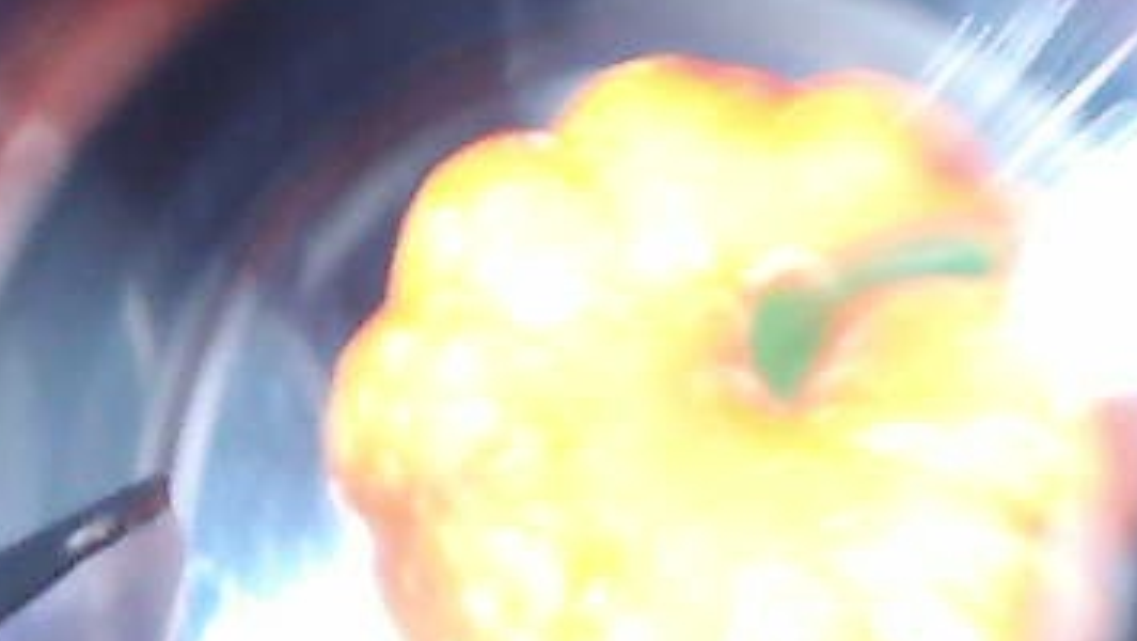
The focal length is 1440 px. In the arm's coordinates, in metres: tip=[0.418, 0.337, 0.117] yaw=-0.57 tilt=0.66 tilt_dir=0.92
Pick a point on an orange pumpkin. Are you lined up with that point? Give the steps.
Orange pumpkin: at (606, 344)
Where the gripper would land if lowered vertically: (690, 518)
Gap right in the image ≈ -0.009 m
Gap up in the image ≈ 0.016 m
Image right, in the arm's axes = (cos(yaw), sin(yaw)) = (cos(-0.57), sin(-0.57)) = (0.842, -0.540)
Image up, in the arm's axes = (-sin(yaw), cos(yaw)) = (0.540, 0.842)
Move = gap right · image right + gap up · image up = -0.009 · (0.842, -0.540) + 0.016 · (0.540, 0.842) = (0.001, 0.018) m
Target = tip + move = (0.418, 0.337) + (0.001, 0.018) = (0.419, 0.355) m
Distance to move = √(0.001² + 0.018²) = 0.018 m
Lined up (within 0.02 m)? 0.018 < 0.02, so yes
